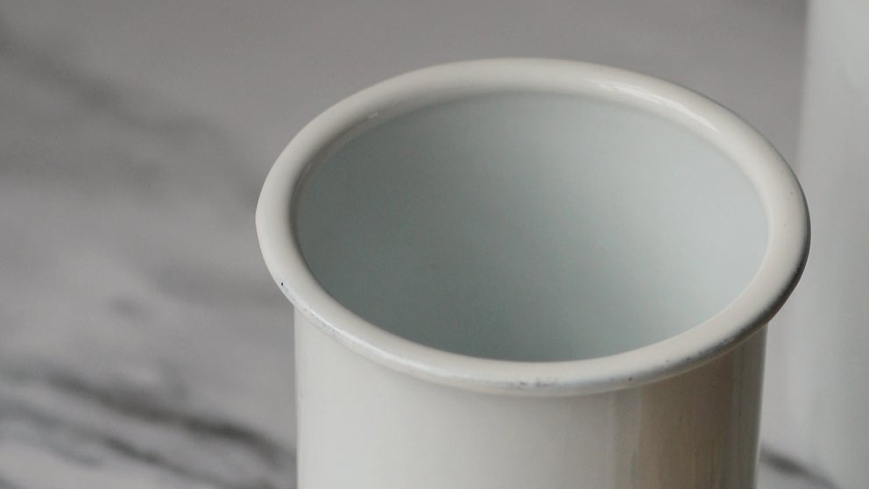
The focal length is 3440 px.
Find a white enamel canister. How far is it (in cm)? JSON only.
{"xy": [526, 461], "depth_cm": 55.4}
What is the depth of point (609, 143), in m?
0.614
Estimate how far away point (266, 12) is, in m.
0.817
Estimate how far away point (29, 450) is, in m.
0.703
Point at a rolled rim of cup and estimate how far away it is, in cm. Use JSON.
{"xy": [541, 81], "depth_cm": 60.6}
